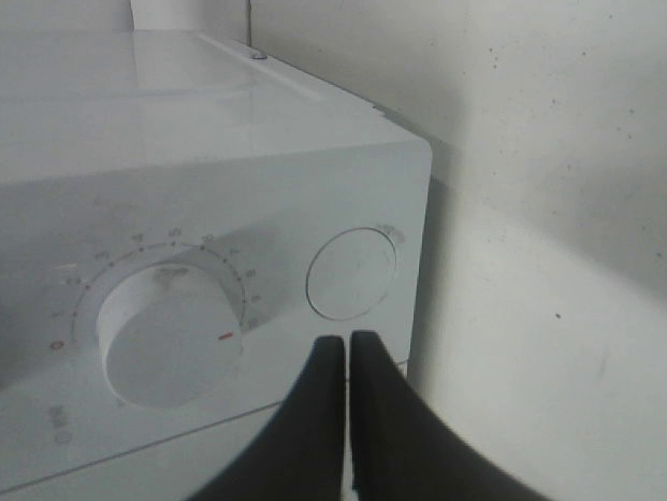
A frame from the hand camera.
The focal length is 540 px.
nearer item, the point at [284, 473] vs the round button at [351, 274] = the point at [284, 473]
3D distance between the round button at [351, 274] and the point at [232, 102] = 8 centimeters
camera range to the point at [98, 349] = 15 centimeters
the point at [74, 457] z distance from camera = 17 centimeters
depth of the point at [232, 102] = 20 centimeters
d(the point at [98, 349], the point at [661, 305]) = 15 centimeters
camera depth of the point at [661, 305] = 13 centimeters
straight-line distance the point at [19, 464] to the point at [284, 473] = 14 centimeters
